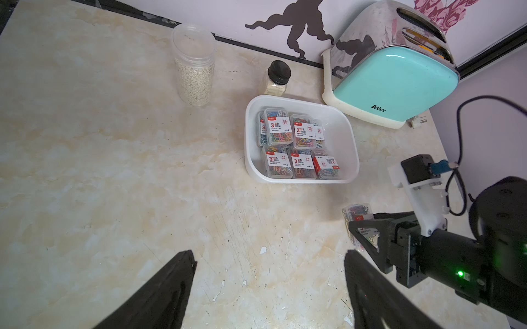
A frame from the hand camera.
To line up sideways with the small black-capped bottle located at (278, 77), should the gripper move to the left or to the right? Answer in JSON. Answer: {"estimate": "right"}
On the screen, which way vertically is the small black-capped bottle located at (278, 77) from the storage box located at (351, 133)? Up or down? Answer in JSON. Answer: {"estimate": "up"}
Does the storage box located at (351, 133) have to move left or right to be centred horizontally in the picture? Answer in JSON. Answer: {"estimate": "left"}
